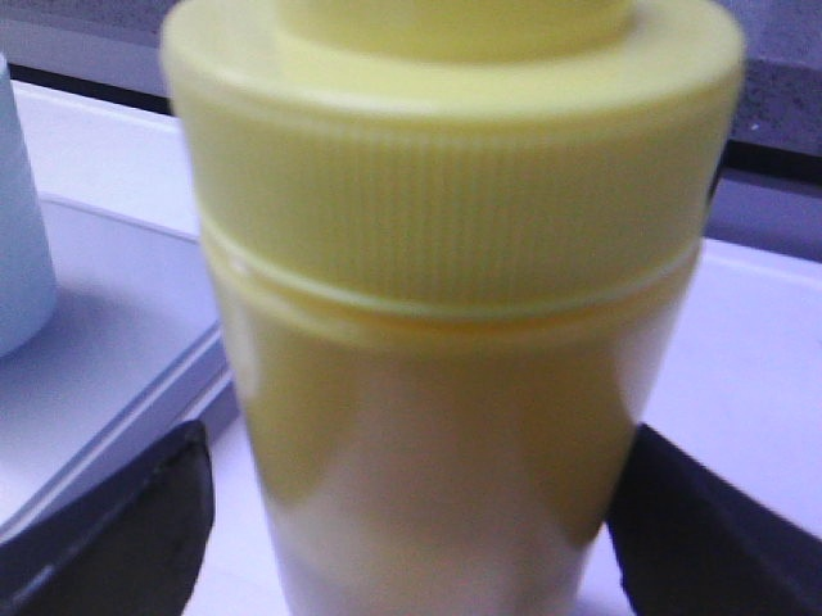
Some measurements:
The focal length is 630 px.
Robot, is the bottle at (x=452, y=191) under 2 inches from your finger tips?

no

